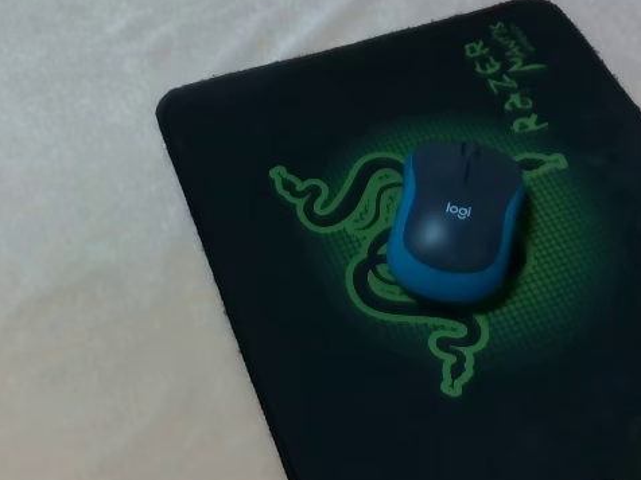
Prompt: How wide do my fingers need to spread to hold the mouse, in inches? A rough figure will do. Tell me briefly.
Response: roughly 2 in

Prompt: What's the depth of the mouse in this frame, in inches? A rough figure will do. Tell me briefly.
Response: Looks like 14 in.

